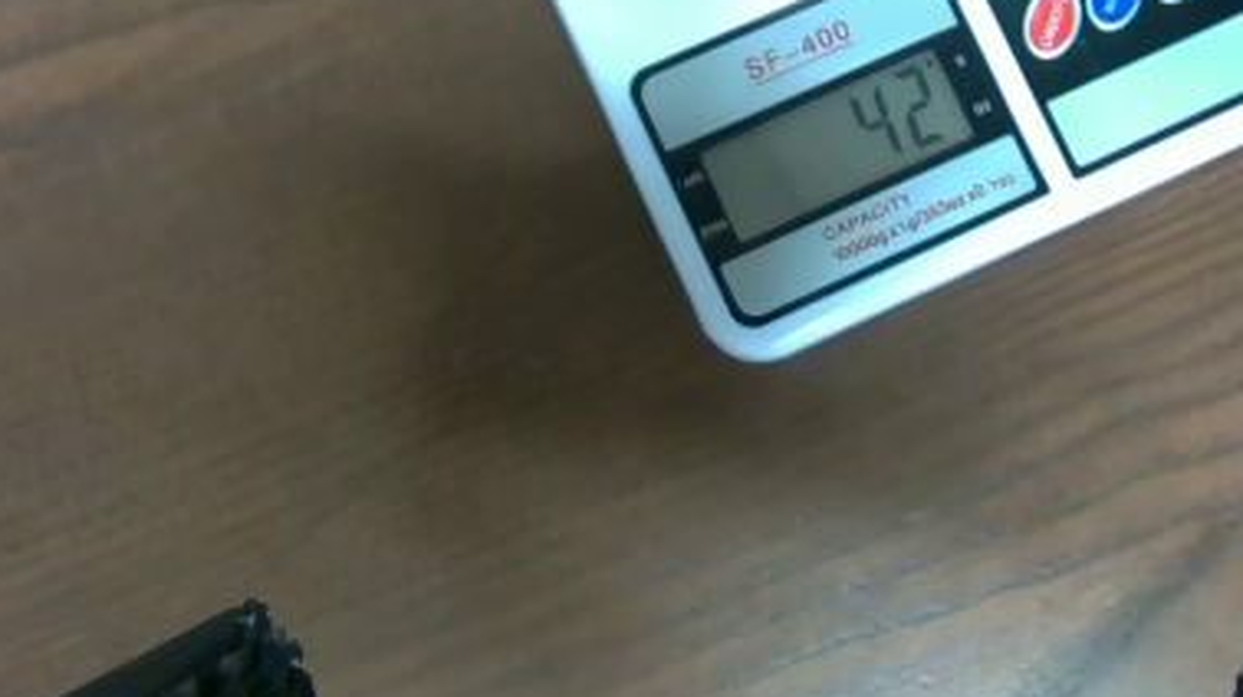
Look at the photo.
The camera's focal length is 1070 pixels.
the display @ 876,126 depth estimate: 8 inches
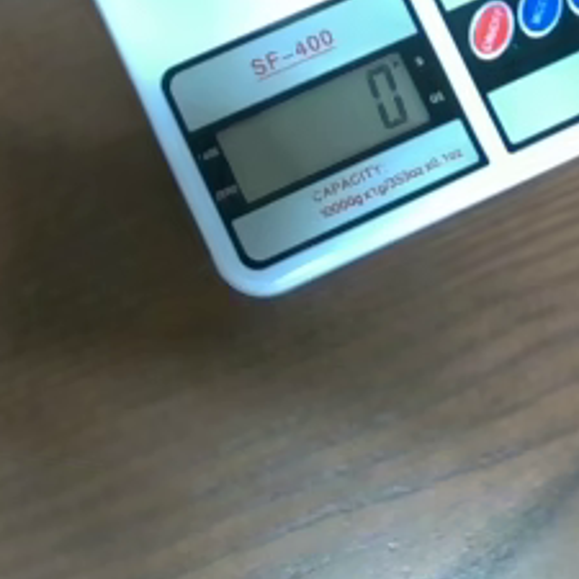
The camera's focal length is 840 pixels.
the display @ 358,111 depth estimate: 8 inches
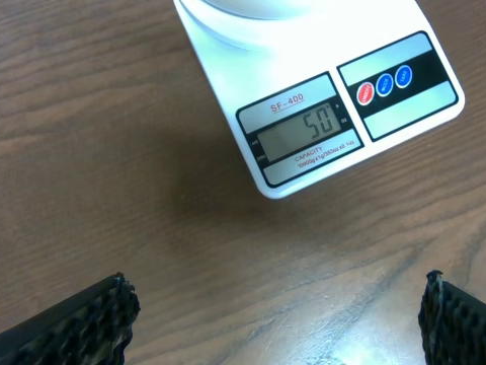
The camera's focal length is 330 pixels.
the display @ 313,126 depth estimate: 8 inches
